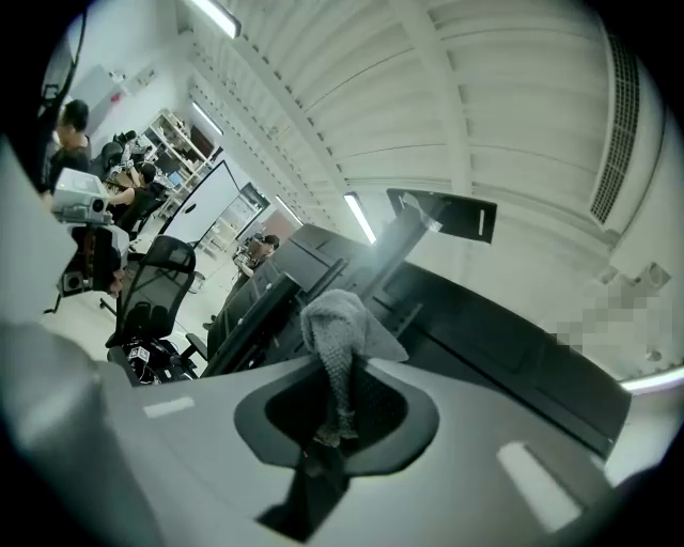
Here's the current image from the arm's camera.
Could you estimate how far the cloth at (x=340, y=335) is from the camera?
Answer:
9.4 cm
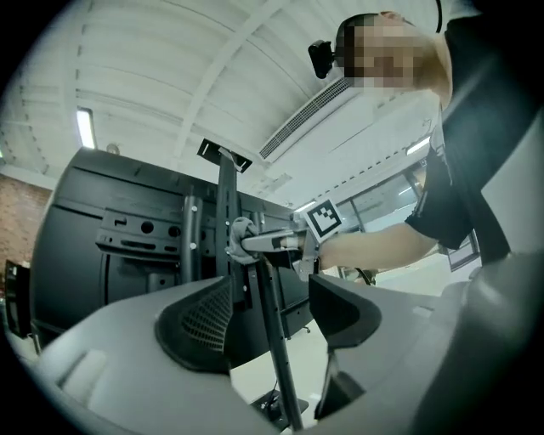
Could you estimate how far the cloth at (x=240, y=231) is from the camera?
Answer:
23.5 cm
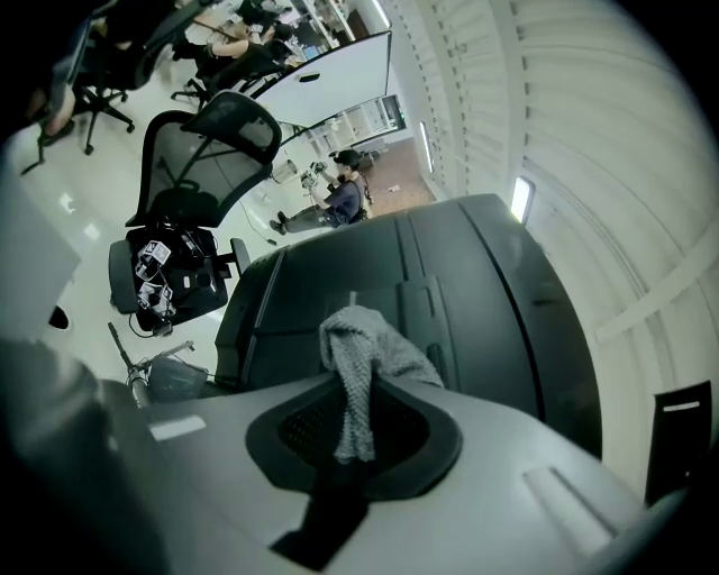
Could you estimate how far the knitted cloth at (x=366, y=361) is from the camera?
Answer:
9.4 cm
